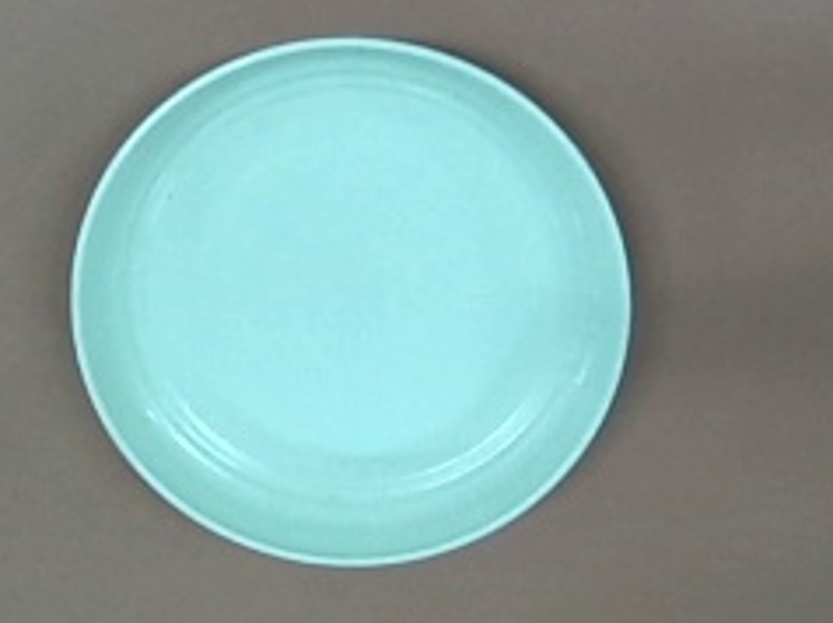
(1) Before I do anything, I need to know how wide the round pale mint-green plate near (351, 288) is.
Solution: 198 mm
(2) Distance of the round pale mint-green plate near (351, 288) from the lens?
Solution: 499 mm
